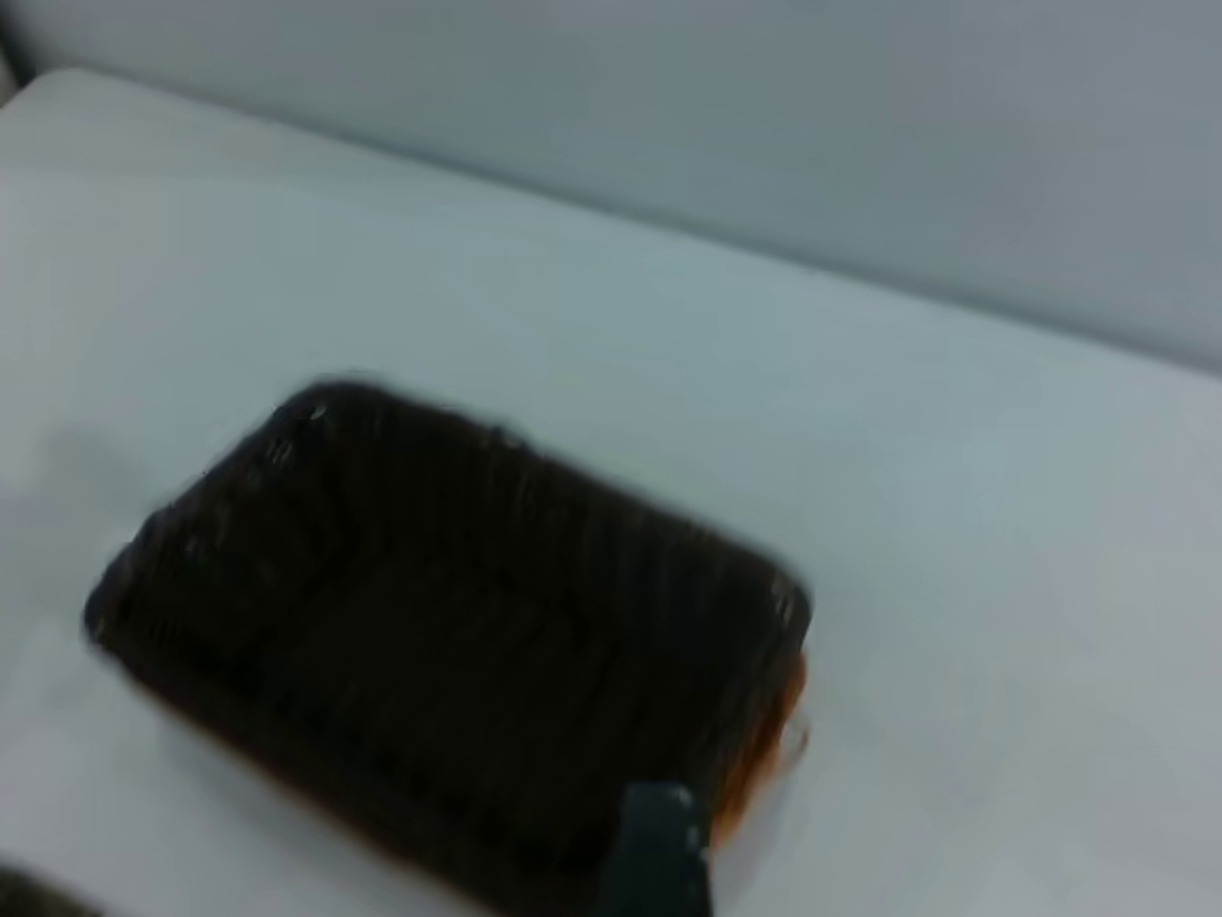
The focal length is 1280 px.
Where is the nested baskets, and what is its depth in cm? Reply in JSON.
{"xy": [441, 659], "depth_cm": 64.2}
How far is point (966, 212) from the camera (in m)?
0.737
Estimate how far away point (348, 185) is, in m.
0.881
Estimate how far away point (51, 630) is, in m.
0.697
